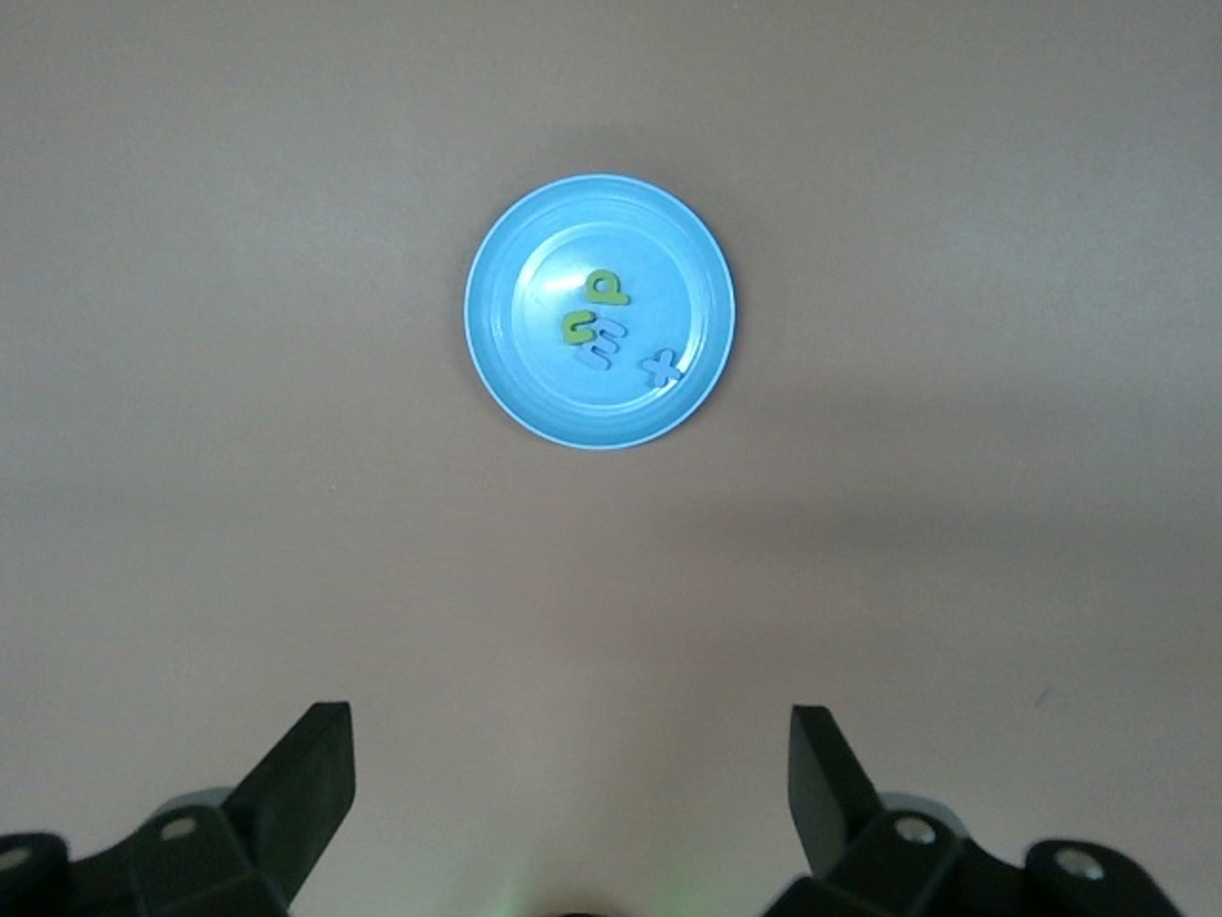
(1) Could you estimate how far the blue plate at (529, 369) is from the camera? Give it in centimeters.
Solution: About 57.2 cm
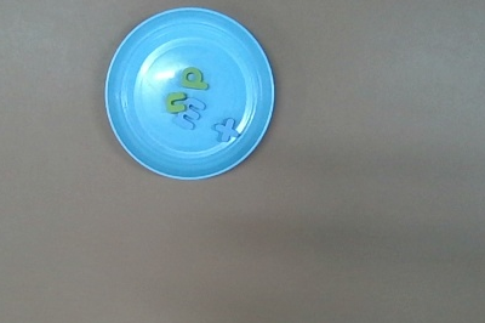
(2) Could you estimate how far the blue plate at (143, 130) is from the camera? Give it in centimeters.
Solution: About 58.1 cm
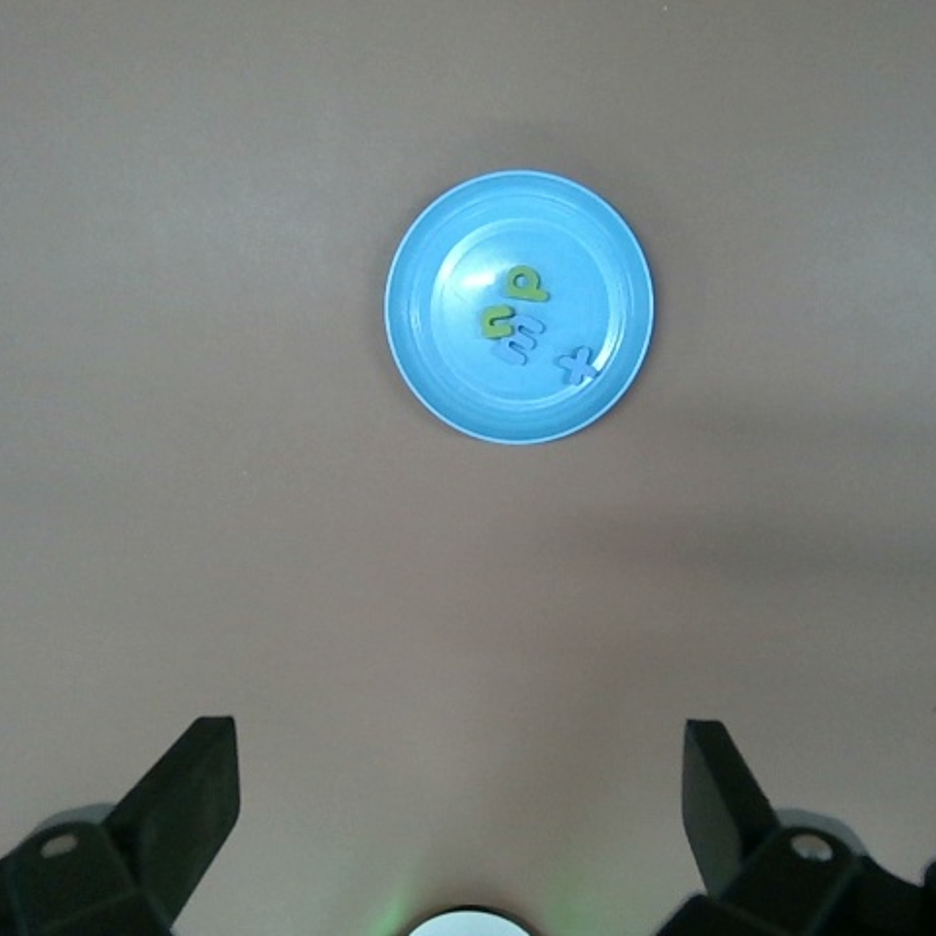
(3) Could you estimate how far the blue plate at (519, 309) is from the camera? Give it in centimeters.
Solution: About 57.9 cm
